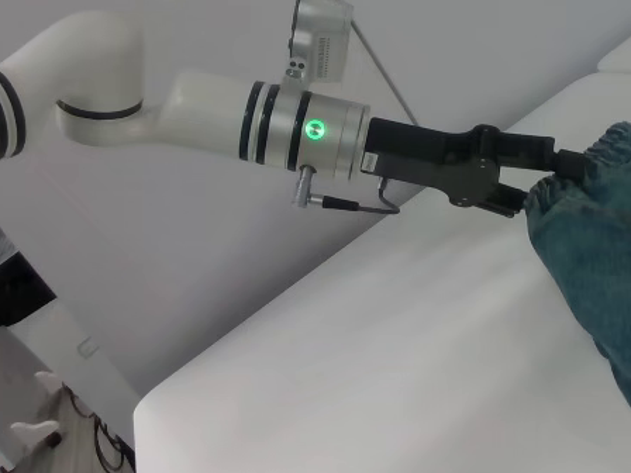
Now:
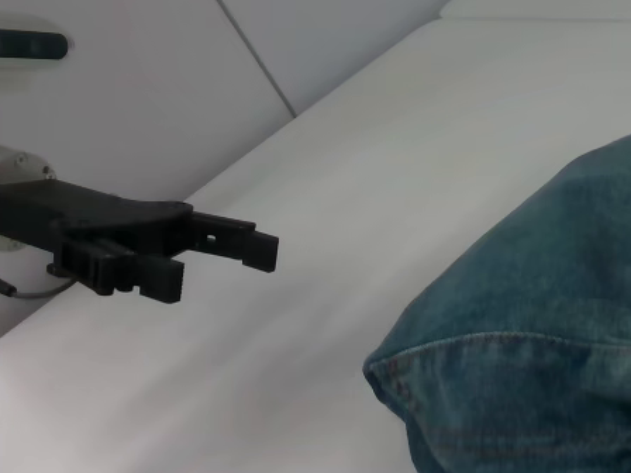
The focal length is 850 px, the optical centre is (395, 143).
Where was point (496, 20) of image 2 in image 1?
out of view
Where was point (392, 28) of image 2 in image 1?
[545, 81]
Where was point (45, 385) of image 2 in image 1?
[200, 435]
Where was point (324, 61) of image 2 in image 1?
[475, 114]
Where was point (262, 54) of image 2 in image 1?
[413, 108]
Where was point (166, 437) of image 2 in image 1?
out of view
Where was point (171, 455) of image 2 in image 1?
out of view
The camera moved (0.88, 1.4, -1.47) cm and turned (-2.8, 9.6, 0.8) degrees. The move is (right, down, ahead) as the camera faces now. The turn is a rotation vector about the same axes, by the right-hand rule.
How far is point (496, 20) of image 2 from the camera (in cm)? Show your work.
In image 1: out of view, so can't triangulate
Estimated depth ≈ 83.2 cm
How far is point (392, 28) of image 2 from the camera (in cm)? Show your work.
In image 1: (545, 81)
Lens distortion: small
Corrected for the turn = (545, 81) rotated by (2.8, -9.6, -0.8) degrees = (400, 39)
Disparity in y = 39 - 28 = 11 px
Pixels from centre = 39 - 143 = -104 px
Depth = (focal length × move down - pixels from centre × move ahead) / disparity = (850 × 1.4 - (-104) × (-1.47)) / 11 = (1190 - 152.88) / 11 = 1037.12 / 11 = 94.3 cm
